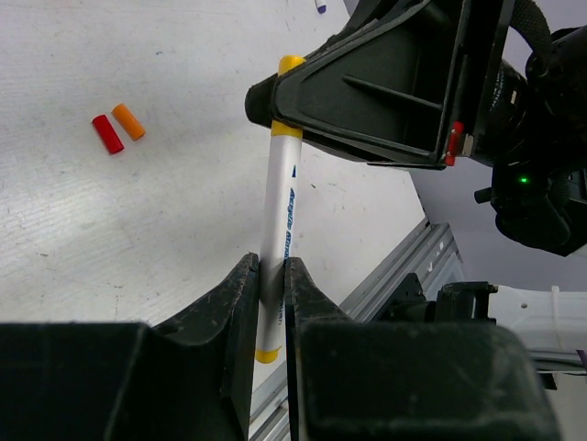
When you look at this picture and think about how far things are from the camera, which would you say is nearer, the spot at pixel (236, 213) or the spot at pixel (193, 361)?
the spot at pixel (193, 361)
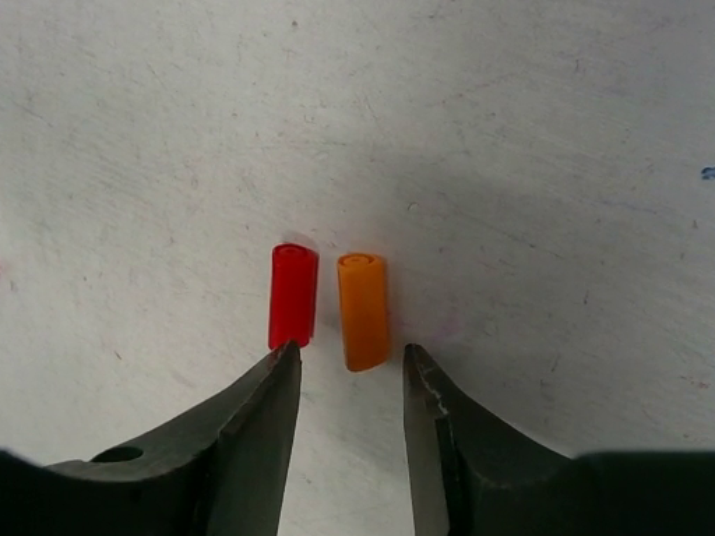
When you look at this picture and think about how far things are from the camera, which would you say is nearer, the spot at pixel (481, 450) or the spot at pixel (360, 508)?
the spot at pixel (481, 450)
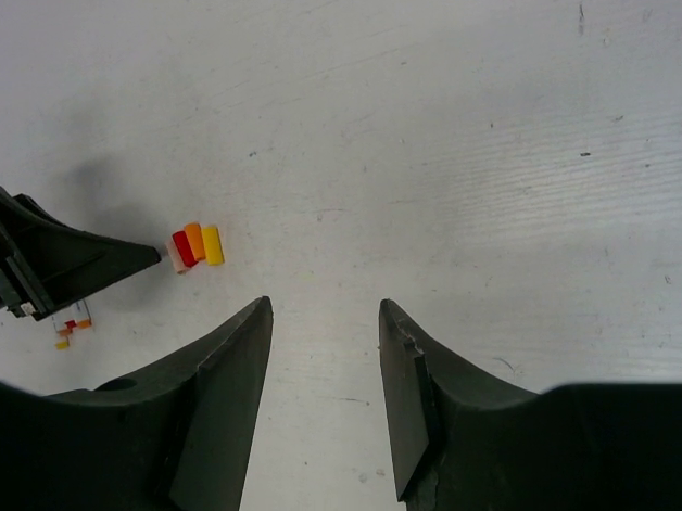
When you look at this picture and think about how far things are from the camera, which would you say is nearer, the spot at pixel (605, 136) or the spot at pixel (281, 78)?
the spot at pixel (605, 136)
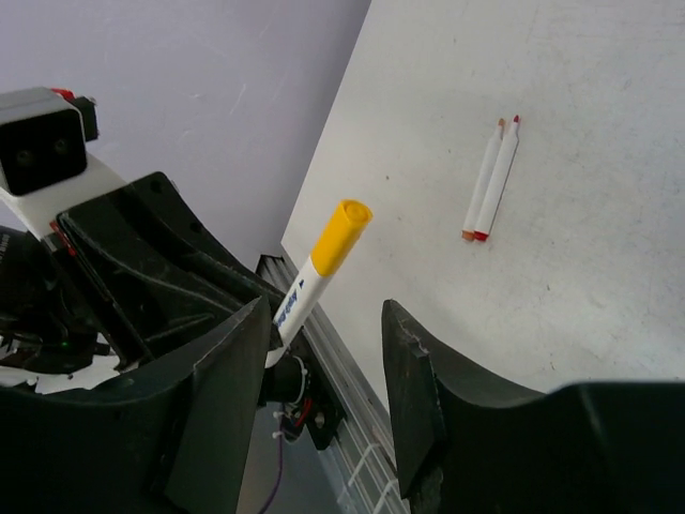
When you look at this picture and think about how far things are from the camera, which would you say is nearer, the spot at pixel (619, 189) or the spot at pixel (412, 170)?
the spot at pixel (619, 189)
